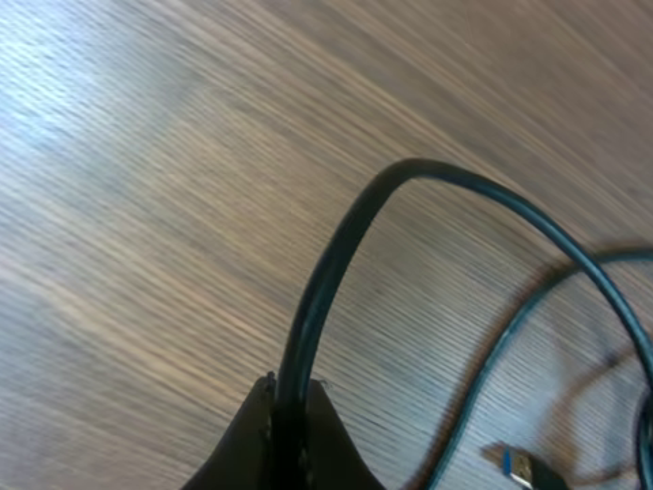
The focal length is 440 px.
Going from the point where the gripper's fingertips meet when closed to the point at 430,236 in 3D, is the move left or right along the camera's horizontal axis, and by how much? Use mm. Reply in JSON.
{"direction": "right", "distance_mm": 50}

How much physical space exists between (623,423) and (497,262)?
110 millimetres

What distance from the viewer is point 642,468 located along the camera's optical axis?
0.738 feet

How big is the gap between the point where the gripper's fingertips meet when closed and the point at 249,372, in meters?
0.077

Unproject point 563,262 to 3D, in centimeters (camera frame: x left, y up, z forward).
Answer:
(-10.5, -0.8, 20.4)

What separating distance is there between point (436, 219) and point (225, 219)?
0.085m

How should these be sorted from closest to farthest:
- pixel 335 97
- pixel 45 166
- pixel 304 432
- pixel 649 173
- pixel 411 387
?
pixel 304 432 → pixel 45 166 → pixel 335 97 → pixel 411 387 → pixel 649 173

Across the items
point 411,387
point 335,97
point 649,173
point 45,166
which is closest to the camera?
point 45,166

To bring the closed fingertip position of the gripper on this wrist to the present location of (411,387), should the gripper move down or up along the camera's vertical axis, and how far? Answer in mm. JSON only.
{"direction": "down", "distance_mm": 26}

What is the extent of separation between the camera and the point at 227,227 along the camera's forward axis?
0.160 meters

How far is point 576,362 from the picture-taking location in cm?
21.1

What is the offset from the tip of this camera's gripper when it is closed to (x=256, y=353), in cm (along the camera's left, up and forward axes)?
(1.9, -0.7, 7.3)

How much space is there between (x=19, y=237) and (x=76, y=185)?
2.6cm

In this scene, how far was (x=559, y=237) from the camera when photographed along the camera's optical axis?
7.76 inches

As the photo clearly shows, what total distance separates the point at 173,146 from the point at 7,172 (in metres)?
0.055

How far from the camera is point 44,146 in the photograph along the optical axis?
0.460ft

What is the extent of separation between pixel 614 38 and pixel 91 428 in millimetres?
265

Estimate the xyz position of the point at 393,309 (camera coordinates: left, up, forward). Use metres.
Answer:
(-0.027, -0.026, 0.182)

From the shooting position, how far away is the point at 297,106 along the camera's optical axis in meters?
0.163

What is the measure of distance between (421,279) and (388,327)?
24 mm

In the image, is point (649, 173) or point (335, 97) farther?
point (649, 173)

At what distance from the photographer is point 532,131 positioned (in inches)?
7.59

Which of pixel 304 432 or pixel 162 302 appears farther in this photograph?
pixel 162 302

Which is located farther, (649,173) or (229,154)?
(649,173)

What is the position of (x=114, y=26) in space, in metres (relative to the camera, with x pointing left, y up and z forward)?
(0.072, 0.074, 0.143)

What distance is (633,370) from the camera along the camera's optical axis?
0.725ft

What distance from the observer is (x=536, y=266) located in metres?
0.200
